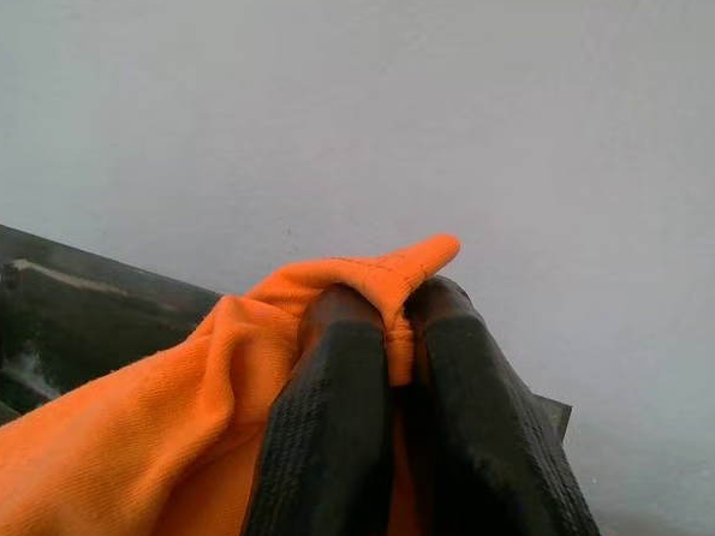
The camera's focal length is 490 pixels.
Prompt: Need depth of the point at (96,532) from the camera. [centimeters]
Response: ~6.7 centimeters.

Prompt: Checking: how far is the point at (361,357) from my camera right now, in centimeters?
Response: ~6.4 centimeters.

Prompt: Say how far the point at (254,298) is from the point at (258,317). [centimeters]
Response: ~1.3 centimeters.

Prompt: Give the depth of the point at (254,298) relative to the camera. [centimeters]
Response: ~10.5 centimeters.

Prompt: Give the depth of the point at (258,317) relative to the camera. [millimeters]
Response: ~93 millimeters.

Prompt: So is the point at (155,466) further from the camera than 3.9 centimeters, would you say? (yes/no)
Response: Yes.

